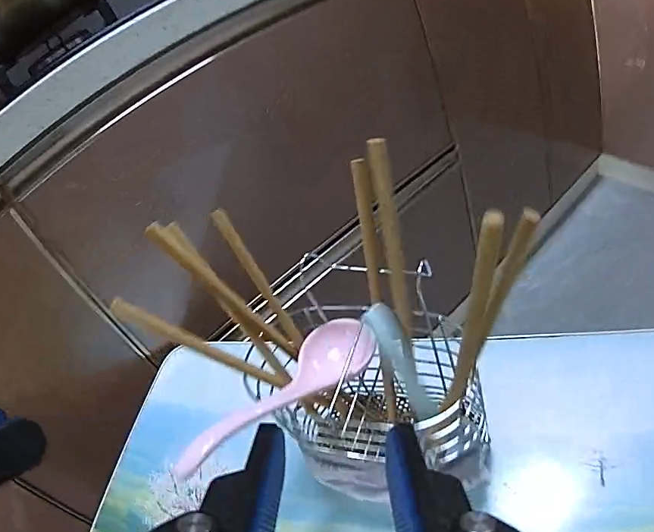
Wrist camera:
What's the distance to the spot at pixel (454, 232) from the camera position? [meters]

approx. 0.807 m

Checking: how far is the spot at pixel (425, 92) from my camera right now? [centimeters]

approx. 64.5 cm

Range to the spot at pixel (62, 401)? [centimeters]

approx. 47.5 cm

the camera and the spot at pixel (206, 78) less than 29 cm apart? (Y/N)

N

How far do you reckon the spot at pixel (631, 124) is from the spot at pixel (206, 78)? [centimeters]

approx. 105.0 cm

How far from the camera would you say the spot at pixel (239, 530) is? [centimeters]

approx. 8.0 cm

